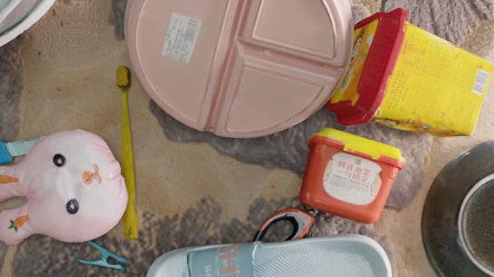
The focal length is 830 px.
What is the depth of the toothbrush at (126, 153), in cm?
89.8
